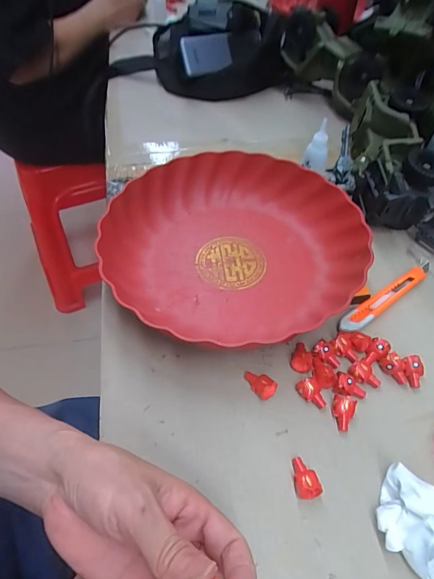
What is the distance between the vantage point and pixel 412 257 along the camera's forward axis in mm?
404

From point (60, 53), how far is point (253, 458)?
706 mm

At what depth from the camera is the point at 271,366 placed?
12.68 inches

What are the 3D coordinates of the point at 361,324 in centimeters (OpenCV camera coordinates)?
(13.2, 3.2, 34.3)

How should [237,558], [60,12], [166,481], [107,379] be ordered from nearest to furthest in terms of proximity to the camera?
1. [237,558]
2. [166,481]
3. [107,379]
4. [60,12]

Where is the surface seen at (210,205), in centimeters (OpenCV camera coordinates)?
(-0.8, -9.7, 43.5)

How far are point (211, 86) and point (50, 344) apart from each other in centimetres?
86.7

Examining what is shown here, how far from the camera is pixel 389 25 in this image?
0.475 meters

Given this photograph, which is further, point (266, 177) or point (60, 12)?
point (60, 12)

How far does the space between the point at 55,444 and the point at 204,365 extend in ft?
0.422

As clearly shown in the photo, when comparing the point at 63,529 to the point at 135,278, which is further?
the point at 135,278

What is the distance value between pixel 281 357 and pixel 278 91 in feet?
1.510

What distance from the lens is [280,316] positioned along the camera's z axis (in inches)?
13.84

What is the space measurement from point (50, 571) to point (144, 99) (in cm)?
58.5

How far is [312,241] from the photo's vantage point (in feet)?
1.319

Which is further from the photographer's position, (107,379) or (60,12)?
(60,12)

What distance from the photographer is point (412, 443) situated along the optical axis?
0.951 feet

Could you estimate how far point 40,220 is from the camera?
3.297 feet

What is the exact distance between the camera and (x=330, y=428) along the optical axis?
0.292 meters

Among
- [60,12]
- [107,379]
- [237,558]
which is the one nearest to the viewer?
[237,558]

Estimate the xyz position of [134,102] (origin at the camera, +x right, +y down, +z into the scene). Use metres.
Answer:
(-0.123, -0.279, 0.562)

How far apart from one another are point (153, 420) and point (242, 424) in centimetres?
6.8

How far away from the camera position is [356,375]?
30.9 cm
